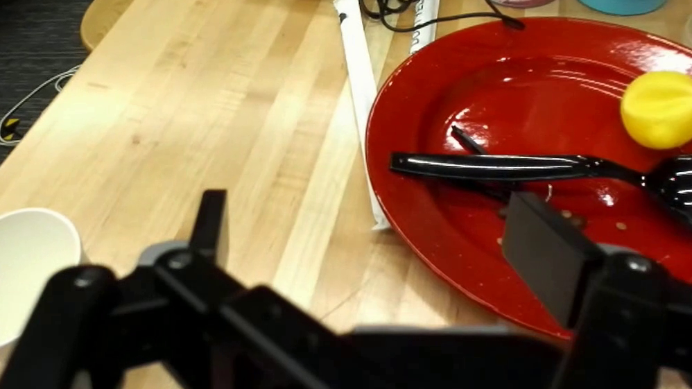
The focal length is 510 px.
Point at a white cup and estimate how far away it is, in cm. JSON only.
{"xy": [0, 277], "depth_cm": 26.5}
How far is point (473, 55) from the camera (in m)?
0.417
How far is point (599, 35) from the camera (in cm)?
40.5
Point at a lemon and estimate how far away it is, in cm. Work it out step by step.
Position in the image: (662, 109)
Endpoints: (664, 71), (664, 149)
Size in pixels = 149 − 71 = 78 px
Real size ≈ 5.4 cm
Depth = focal length × real size ÷ size in pixels = 510 × 5.4 ÷ 78 = 35.3 cm
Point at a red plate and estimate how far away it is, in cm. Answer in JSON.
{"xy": [434, 82], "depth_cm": 40.5}
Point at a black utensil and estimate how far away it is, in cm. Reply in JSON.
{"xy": [525, 167], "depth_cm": 33.1}
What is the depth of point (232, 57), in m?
0.486
